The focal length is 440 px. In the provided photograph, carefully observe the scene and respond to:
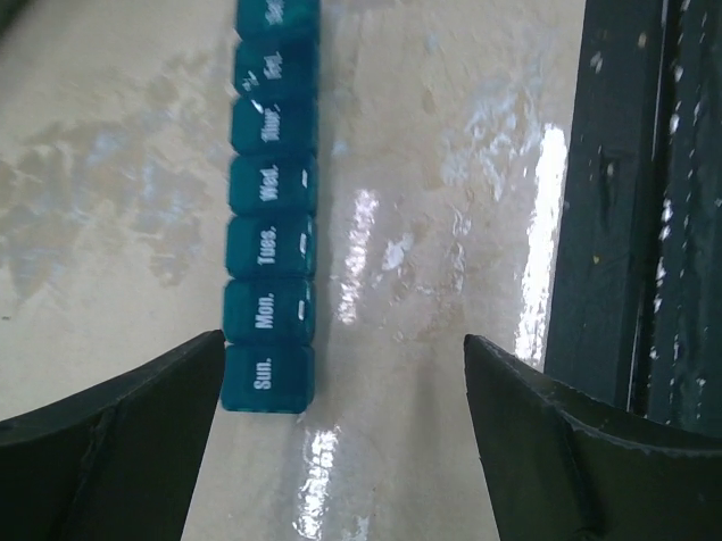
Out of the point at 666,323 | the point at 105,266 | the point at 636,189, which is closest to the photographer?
the point at 666,323

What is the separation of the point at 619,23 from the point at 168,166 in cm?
24.3

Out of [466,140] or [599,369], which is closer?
[599,369]

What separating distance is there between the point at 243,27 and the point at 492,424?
0.203 metres

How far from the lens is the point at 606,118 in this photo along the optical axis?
0.217 metres

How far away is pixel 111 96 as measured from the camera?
0.245 meters

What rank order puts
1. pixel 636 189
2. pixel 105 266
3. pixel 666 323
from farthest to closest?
pixel 105 266
pixel 636 189
pixel 666 323

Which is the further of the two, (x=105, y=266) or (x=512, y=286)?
(x=105, y=266)

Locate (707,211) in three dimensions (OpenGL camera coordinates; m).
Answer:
(0.149, 0.025, -0.186)

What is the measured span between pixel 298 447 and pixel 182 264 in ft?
0.351

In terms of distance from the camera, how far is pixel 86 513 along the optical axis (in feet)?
0.247

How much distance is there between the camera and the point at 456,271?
20.4 cm

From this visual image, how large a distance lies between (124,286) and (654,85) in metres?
0.284

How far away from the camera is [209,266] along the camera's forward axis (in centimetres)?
22.3

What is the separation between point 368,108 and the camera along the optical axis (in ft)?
0.723

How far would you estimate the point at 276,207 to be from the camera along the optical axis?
196 millimetres

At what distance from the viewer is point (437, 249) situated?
20.6 centimetres

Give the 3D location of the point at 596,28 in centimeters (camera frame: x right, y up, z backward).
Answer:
(12.0, 12.3, -22.2)

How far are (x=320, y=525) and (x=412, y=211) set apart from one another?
0.492 feet

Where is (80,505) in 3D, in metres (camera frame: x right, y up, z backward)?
(-0.047, -0.039, -0.073)

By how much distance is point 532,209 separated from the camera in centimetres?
20.2

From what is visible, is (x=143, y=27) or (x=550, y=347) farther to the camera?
(x=143, y=27)

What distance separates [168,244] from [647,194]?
233mm
